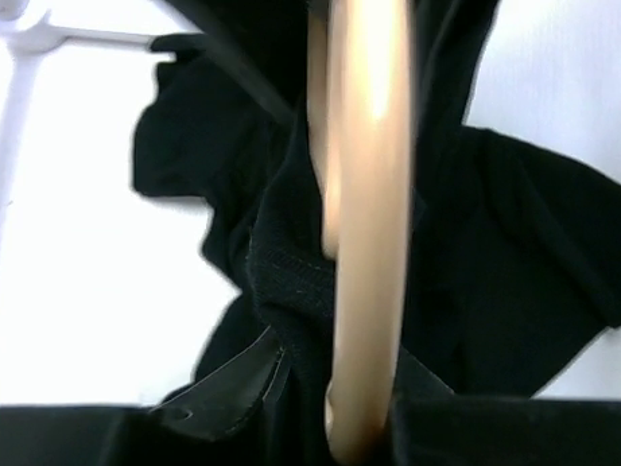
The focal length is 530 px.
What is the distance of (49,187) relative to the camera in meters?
0.394

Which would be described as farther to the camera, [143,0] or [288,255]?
[143,0]

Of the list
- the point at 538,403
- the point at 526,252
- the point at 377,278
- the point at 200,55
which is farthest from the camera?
the point at 200,55

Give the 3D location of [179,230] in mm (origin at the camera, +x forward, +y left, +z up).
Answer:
(372, 90, 1)

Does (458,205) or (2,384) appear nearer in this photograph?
(458,205)

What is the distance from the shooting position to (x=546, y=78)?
13.49 inches

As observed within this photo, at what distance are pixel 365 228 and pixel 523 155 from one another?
292mm

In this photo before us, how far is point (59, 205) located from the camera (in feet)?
1.282

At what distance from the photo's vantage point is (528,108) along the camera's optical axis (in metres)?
0.342

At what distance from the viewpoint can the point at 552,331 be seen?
31.2cm

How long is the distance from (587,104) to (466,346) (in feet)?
0.585

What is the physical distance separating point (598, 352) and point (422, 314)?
0.113 meters

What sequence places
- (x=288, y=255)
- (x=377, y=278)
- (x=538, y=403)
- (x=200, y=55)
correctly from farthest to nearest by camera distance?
1. (x=200, y=55)
2. (x=288, y=255)
3. (x=377, y=278)
4. (x=538, y=403)

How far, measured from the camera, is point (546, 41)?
0.346 meters

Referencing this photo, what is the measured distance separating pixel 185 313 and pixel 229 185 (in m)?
0.093

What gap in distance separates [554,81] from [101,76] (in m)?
0.319

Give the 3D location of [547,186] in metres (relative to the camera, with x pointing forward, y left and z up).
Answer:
(0.322, -0.149, 0.029)

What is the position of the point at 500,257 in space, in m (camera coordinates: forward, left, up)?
(0.324, -0.120, -0.016)

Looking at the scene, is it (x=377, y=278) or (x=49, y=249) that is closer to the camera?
(x=377, y=278)

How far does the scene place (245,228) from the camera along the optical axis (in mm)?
342

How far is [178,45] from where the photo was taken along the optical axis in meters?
0.376

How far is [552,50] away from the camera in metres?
0.345

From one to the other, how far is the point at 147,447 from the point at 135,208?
1.178ft
